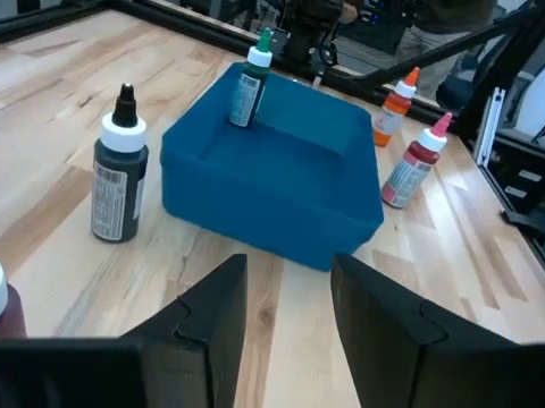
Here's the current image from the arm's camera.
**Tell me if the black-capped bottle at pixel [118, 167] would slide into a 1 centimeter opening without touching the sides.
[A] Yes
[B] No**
[B] No

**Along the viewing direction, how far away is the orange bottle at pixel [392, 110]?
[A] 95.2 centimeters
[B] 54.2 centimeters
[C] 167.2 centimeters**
[B] 54.2 centimeters

